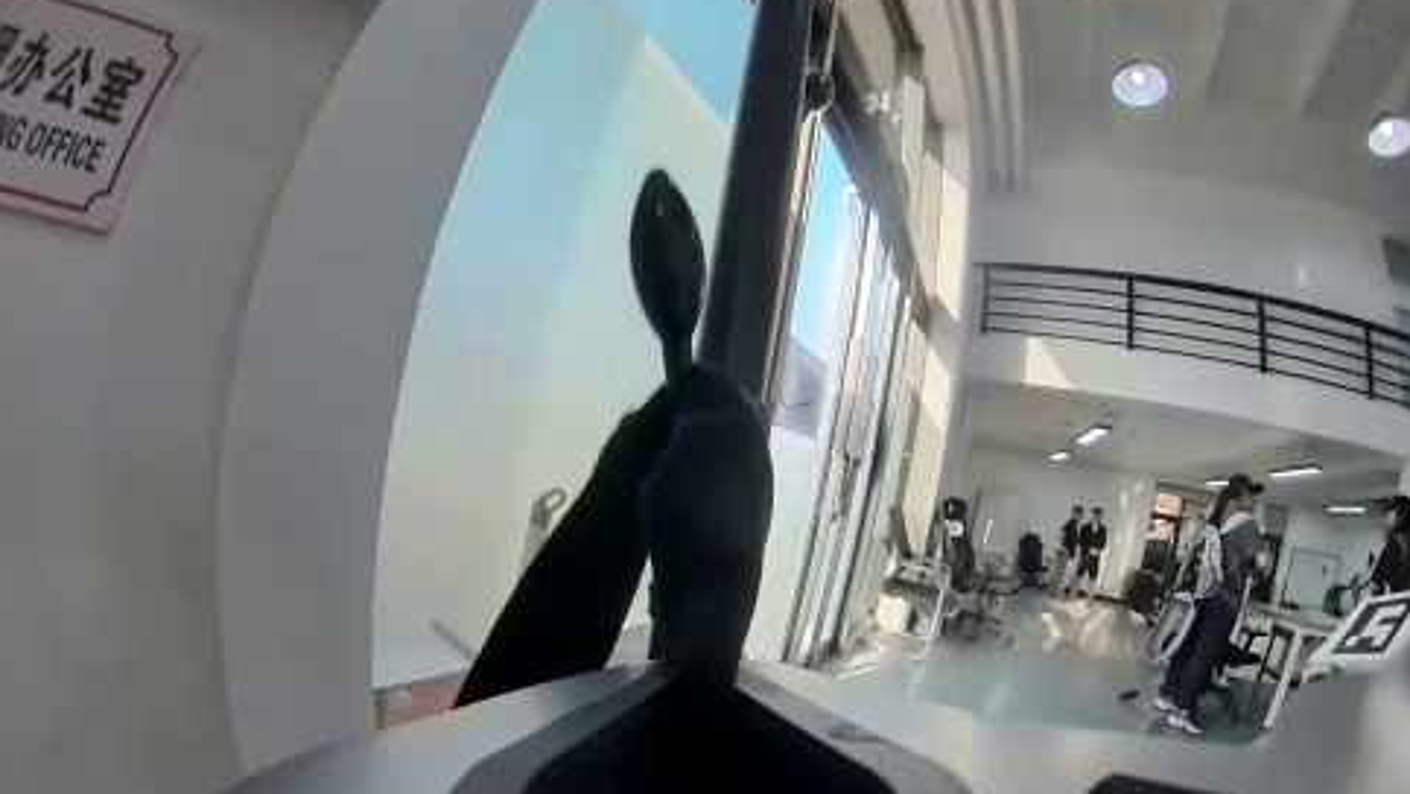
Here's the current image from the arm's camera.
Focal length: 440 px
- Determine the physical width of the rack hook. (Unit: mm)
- Best guess: 19 millimetres.
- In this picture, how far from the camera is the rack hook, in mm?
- It's 109 millimetres away.
